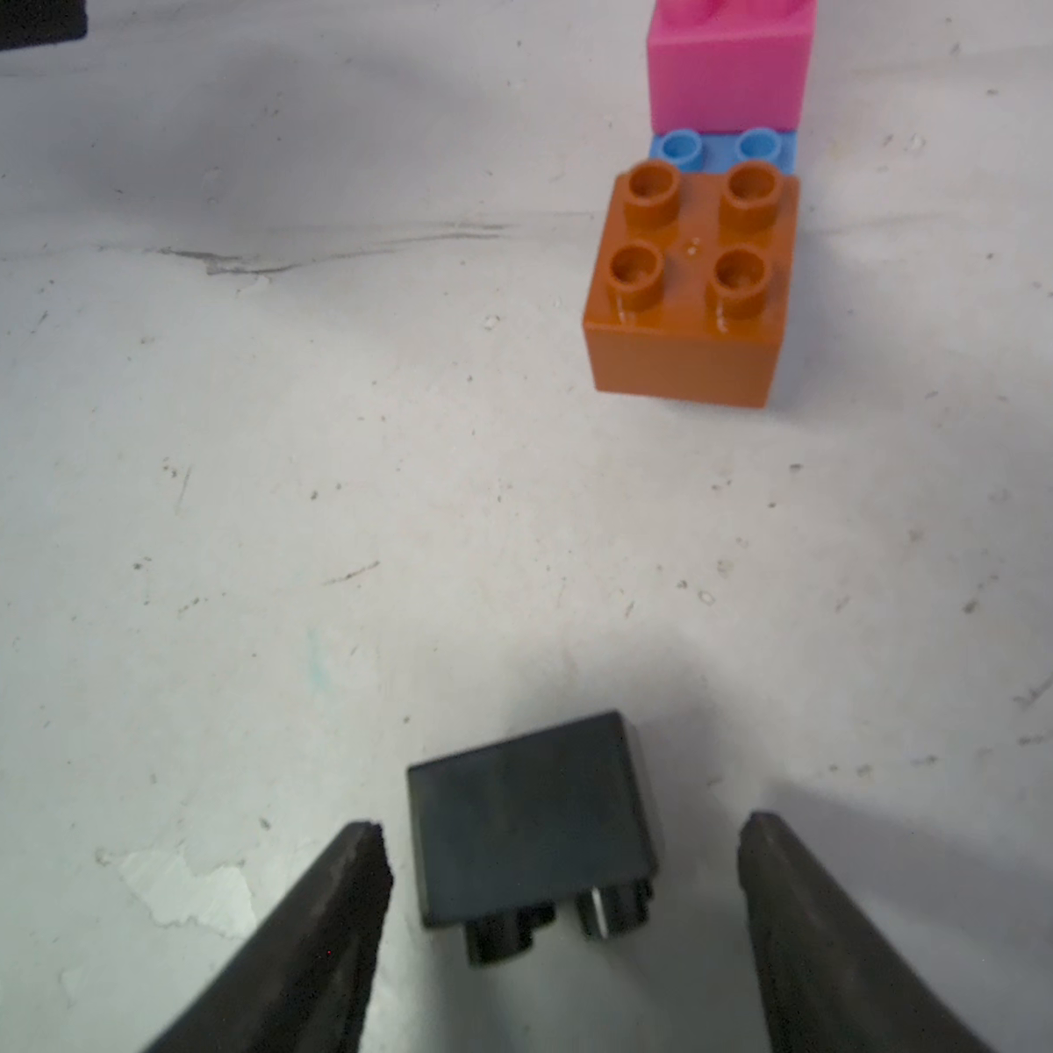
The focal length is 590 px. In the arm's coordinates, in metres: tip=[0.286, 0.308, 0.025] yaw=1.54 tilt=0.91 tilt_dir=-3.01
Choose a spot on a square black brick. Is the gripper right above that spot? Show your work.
Square black brick: pixel (532, 820)
Where the gripper would land: (559, 852)
Offset right in the image: about 0.000 m
Offset up in the image: about 0.005 m
Image right, in the arm's axes = (cos(yaw), sin(yaw)) = (cos(1.54), sin(1.54)) = (0.031, 1.000)
Image up, in the arm's axes = (-sin(yaw), cos(yaw)) = (-1.000, 0.031)
Move = offset right * image right + offset up * image up = 0.000 * (0.031, 1.000) + 0.005 * (-1.000, 0.031) = (-0.005, 0.000) m
Goal = tip + move = (0.286, 0.308) + (-0.005, 0.000) = (0.281, 0.308) m
Length of the move = sqrt((-0.005)^2 + 0.000^2) = 0.005 m
Lined up (within 0.02 m)? 0.005 < 0.02, so yes
